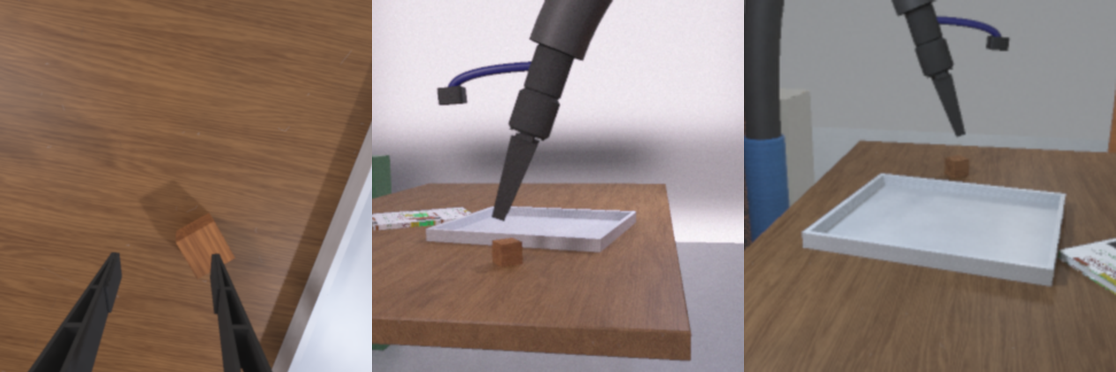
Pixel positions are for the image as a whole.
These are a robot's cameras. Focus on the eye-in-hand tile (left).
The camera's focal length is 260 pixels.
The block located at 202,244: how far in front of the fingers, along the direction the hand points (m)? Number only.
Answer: 0.039
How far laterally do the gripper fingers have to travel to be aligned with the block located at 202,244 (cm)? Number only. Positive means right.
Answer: +2.4
